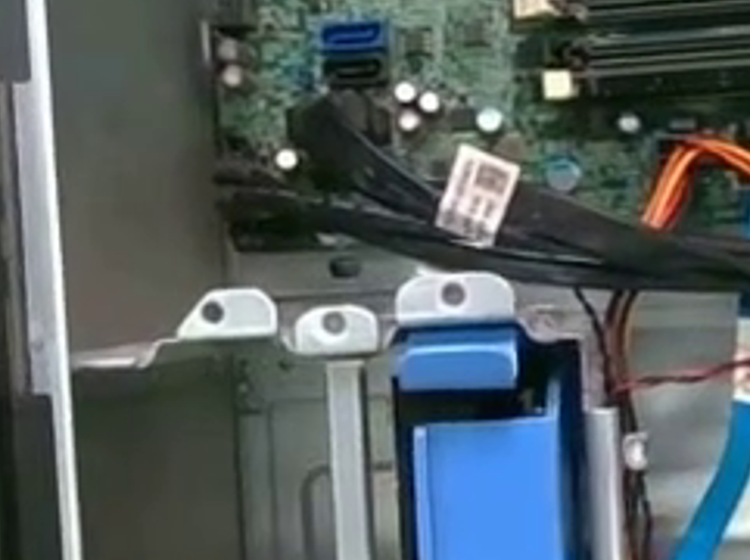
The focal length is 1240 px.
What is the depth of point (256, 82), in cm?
32.4
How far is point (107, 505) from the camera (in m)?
0.238
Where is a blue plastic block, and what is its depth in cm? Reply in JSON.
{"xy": [487, 474], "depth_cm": 18.1}
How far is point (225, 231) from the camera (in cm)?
31.7
